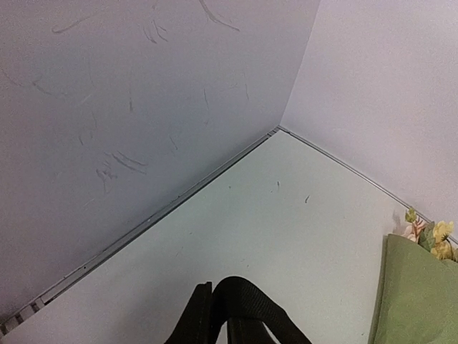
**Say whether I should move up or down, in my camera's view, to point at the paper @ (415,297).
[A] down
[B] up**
A

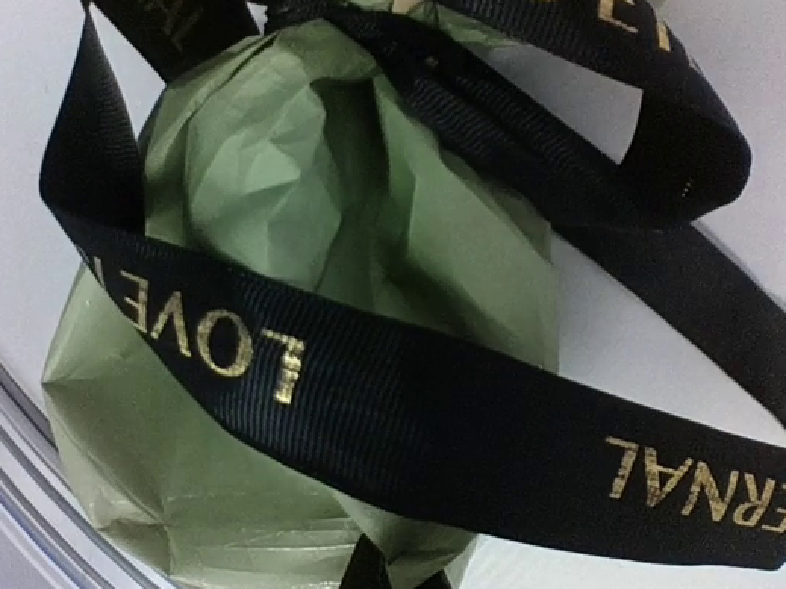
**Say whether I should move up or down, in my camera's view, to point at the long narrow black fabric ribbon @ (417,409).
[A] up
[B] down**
A

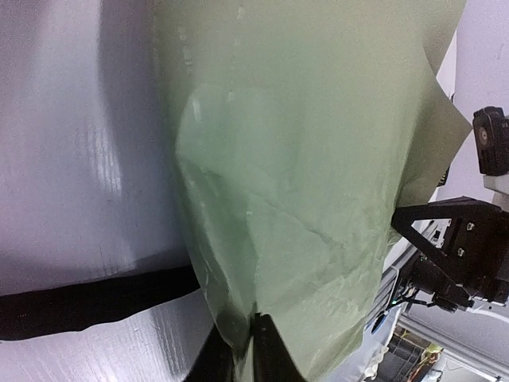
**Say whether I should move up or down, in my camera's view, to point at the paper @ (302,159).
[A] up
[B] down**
A

